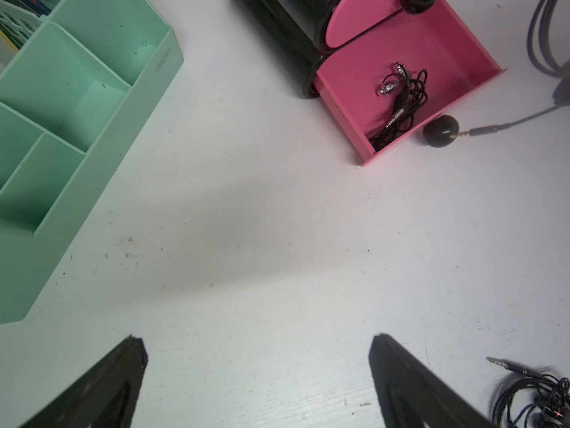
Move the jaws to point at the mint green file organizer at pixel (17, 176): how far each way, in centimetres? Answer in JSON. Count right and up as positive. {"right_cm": -20.3, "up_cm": 2.2}
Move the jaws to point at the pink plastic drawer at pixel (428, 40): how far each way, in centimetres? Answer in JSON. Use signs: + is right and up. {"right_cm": 20.4, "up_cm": 12.9}
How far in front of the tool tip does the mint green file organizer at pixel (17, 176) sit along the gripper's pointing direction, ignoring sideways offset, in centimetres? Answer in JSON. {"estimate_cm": 13.0}
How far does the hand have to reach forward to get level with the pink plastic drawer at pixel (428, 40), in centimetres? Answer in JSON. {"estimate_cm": 28.1}
